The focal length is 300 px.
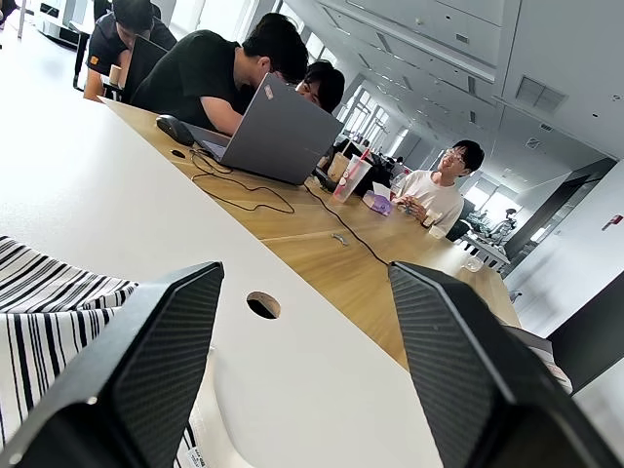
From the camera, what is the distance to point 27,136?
1.355 ft

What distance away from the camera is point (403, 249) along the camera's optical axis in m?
0.975

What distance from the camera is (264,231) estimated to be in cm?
55.3

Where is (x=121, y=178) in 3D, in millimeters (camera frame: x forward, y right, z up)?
(446, -283, 110)

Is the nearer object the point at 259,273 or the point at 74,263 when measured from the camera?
the point at 74,263

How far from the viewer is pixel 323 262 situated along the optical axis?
57.5cm

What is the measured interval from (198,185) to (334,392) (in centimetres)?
44.2

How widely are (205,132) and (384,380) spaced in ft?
2.679

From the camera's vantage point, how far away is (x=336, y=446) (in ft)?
0.876

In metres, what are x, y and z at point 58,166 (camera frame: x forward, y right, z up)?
(0.393, -0.334, 0.114)

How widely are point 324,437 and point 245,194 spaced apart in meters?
0.509

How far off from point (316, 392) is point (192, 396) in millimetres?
248

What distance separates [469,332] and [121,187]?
48.8cm

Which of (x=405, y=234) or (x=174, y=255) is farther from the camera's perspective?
(x=405, y=234)

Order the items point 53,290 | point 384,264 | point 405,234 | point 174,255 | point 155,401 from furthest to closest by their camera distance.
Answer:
point 405,234 → point 384,264 → point 174,255 → point 53,290 → point 155,401

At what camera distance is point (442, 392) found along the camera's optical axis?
0.233 feet

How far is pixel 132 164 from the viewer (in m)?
0.499

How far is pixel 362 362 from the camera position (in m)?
0.381

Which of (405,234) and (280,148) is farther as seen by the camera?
(405,234)

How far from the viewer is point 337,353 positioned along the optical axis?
1.218ft

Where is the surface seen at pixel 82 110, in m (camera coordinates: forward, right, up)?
(0.574, -0.443, 0.275)

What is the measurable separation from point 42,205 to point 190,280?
35.8 centimetres

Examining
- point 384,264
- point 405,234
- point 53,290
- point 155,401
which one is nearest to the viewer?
point 155,401
